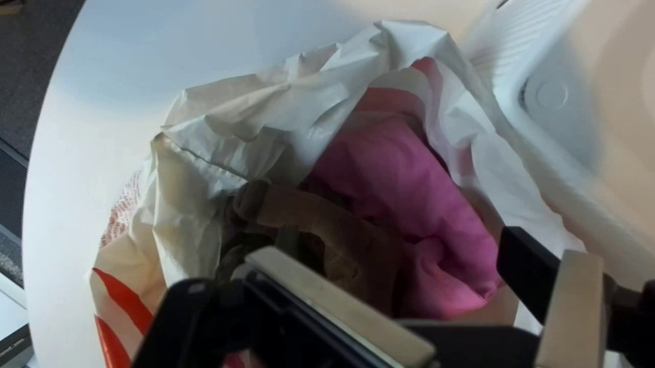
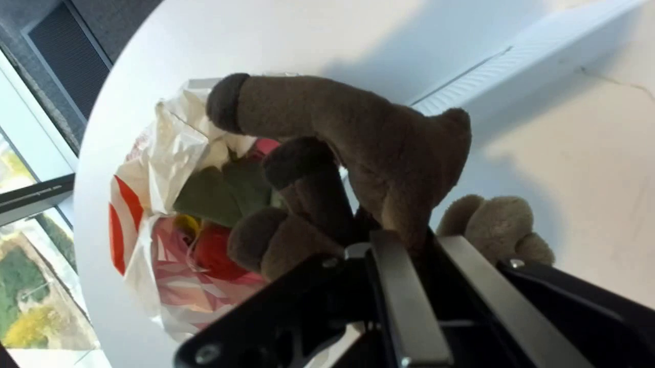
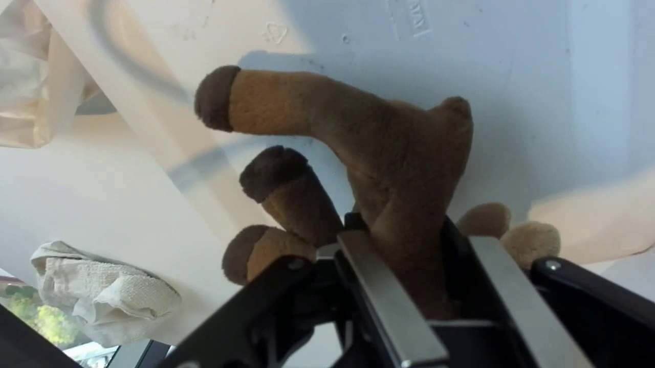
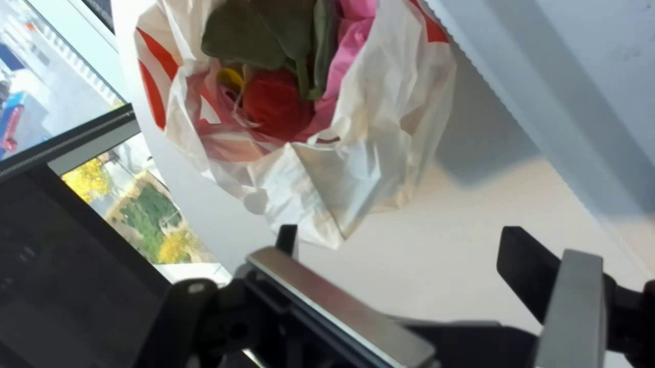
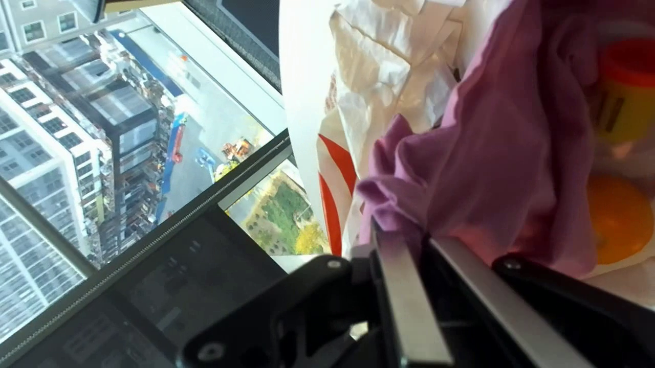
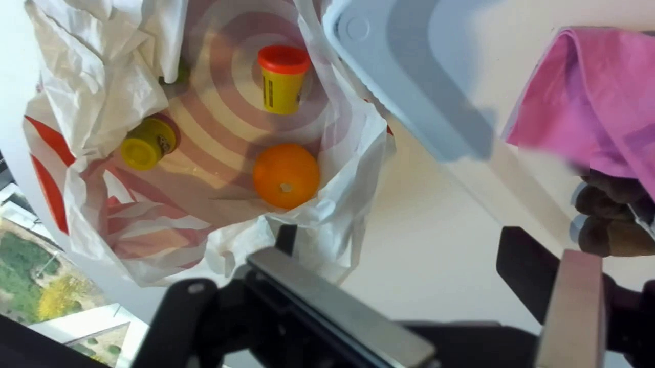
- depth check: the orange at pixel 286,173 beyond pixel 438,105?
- Yes.
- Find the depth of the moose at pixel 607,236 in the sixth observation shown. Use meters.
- ~0.274 m.
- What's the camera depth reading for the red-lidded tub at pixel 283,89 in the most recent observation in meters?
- ~0.367 m.
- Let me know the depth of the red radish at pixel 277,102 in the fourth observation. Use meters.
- ~0.383 m.
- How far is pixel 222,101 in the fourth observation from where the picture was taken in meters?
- ~0.404 m.
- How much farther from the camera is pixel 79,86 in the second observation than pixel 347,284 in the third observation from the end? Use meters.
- 0.741 m.
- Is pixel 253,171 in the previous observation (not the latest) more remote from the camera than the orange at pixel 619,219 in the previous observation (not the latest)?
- Yes.
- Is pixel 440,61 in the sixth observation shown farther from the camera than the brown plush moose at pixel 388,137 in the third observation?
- Yes.
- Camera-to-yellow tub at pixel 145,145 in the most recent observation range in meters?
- ~0.389 m.
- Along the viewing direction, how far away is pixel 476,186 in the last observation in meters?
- ~0.279 m.
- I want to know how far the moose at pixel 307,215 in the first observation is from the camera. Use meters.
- ~0.225 m.
